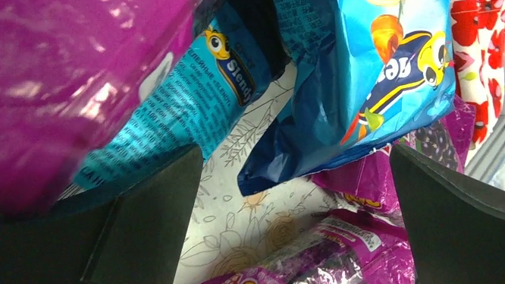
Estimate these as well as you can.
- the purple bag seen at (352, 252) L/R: right
